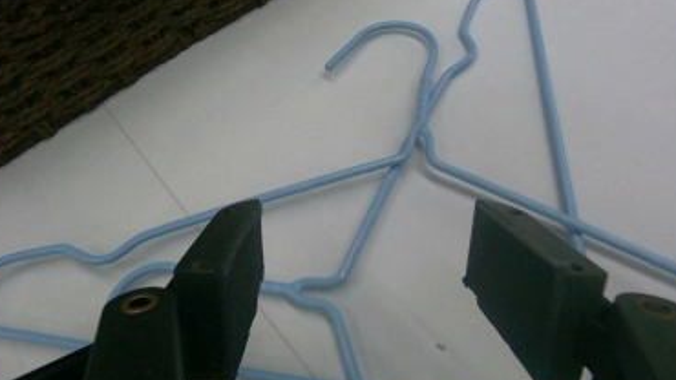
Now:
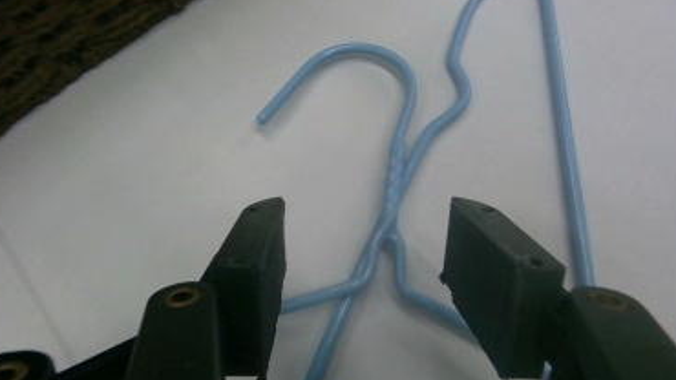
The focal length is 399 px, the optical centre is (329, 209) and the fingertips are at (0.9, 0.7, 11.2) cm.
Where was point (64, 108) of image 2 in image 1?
[179, 65]
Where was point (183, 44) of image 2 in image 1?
[266, 25]
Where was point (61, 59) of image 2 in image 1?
[181, 31]
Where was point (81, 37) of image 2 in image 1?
[197, 16]
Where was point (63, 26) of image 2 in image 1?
[187, 6]
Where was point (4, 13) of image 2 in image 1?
out of view
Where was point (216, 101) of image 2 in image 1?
[292, 59]
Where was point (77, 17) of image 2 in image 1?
[197, 1]
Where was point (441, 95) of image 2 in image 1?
[455, 52]
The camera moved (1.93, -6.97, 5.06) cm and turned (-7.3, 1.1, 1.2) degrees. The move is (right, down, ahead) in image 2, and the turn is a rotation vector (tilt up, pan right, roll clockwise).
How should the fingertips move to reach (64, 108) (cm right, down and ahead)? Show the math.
In image 1: (179, 65)
Lens distortion: small
Corrected for the turn = (179, 65) rotated by (7.3, -1.1, -1.2) degrees = (158, 7)
Shift in y = 7 - 108 = -101 px
Pixels from centre = 7 - 209 = -202 px
Depth = (focal length * move down - pixels from centre * move ahead) / shift = (399 * (-6.97) - (-202) * 5.06) / (-101) = (-2781.03 - (-1022.12)) / (-101) = -1758.91 / (-101) = 17.4 cm
Right of the camera = (x - centre x) * depth / focal length = (64 - 329) * 17.4 / 399 = -11.6 cm
Down from the camera = (y - centre y) * depth / focal length = (108 - 209) * 17.4 / 399 = -4.4 cm
From the fingertips = (right, down, depth) - fingertips = (-11.6, -4.4, 17.4) - (0.9, 0.7, 11.2) = (-12.5, -5.1, 6.2) cm
Between the fingers? no
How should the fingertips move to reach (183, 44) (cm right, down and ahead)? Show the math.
In image 1: (266, 25)
Lens distortion: small
Corrected for the turn = (266, 25) rotated by (7.3, -1.1, -1.2) degrees = (249, -40)
Shift in y = -40 - 44 = -84 px
Pixels from centre = -40 - 209 = -249 px
Depth = (focal length * move down - pixels from centre * move ahead) / shift = (399 * (-6.97) - (-249) * 5.06) / (-84) = (-2781.03 - (-1259.94)) / (-84) = -1521.09 / (-84) = 18.1 cm
Right of the camera = (x - centre x) * depth / focal length = (183 - 329) * 18.1 / 399 = -6.6 cm
Down from the camera = (y - centre y) * depth / focal length = (44 - 209) * 18.1 / 399 = -7.5 cm
From the fingertips = (right, down, depth) - fingertips = (-6.6, -7.5, 18.1) - (0.9, 0.7, 11.2) = (-7.5, -8.2, 6.9) cm
Between the fingers? no
